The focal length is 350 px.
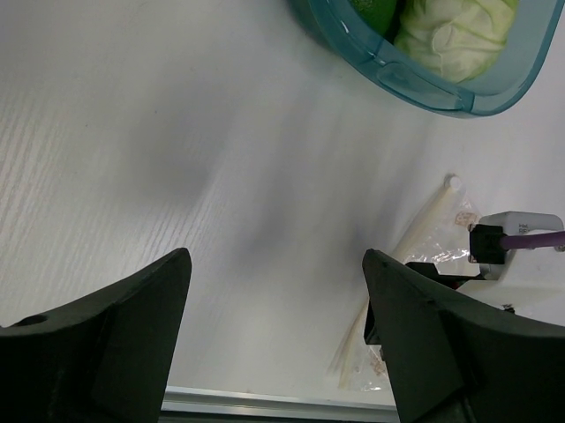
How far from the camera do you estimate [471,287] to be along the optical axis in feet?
0.714

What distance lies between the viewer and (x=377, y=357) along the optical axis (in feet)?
1.275

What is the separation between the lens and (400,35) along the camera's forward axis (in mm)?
269

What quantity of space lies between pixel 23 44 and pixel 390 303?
0.784ft

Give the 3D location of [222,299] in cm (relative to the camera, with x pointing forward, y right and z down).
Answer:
(28.5, -5.1, 7.0)

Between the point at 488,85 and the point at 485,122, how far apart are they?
0.135m

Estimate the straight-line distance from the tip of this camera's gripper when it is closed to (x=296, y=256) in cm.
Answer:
16.3

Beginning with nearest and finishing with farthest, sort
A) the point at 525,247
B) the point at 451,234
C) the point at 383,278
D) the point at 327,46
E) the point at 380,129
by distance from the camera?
the point at 383,278, the point at 525,247, the point at 327,46, the point at 380,129, the point at 451,234

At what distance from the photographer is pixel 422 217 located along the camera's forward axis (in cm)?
37.8

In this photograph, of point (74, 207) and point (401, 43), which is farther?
point (401, 43)

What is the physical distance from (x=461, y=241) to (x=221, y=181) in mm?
312

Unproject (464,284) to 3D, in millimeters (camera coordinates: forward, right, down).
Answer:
(223, 118, 45)

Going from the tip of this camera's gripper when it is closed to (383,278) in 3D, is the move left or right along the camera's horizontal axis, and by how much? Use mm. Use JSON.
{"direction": "right", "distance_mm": 38}

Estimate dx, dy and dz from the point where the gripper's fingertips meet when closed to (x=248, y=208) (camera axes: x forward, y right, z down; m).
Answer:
(0.131, -0.027, -0.024)

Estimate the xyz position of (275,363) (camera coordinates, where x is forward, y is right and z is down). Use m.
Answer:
(0.324, -0.008, 0.141)

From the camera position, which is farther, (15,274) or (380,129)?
(380,129)

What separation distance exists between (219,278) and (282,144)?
12.2 cm

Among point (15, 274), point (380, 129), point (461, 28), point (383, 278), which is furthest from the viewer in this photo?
point (380, 129)

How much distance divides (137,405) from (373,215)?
286 mm

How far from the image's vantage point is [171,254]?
0.137m

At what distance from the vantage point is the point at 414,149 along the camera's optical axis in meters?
0.353

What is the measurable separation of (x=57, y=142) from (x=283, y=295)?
210mm

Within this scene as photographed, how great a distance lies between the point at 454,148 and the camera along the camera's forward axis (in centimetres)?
38.0

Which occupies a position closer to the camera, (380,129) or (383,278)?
(383,278)

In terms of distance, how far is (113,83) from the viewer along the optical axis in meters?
0.220

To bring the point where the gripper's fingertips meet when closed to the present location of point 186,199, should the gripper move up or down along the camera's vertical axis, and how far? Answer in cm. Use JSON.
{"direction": "up", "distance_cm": 3.1}

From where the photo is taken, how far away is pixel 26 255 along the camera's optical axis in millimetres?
216
